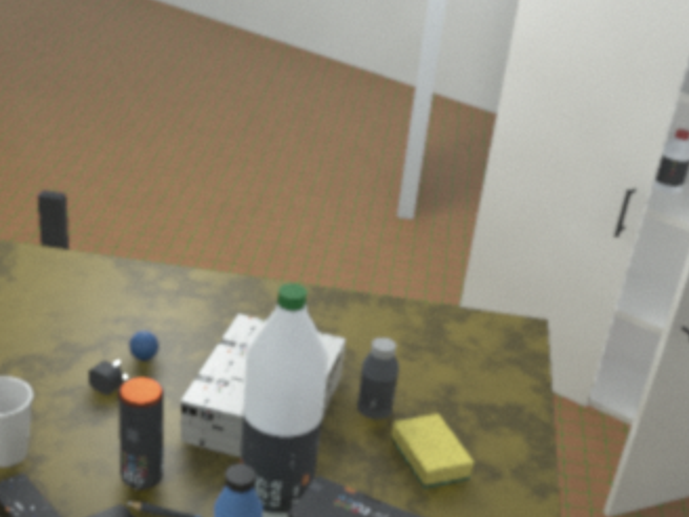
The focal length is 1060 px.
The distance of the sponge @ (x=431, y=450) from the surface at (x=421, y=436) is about 0.03 metres.
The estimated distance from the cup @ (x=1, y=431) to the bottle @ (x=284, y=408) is 0.37 metres.
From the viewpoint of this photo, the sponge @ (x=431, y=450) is 1.33 metres away.
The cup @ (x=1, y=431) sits 1.22 metres from the camera.
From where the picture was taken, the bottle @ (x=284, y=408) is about 1.11 metres away.
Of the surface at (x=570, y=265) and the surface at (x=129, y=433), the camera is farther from the surface at (x=570, y=265).
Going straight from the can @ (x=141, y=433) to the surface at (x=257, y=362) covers 0.20 metres.
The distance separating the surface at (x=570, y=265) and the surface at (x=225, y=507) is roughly 1.49 metres.
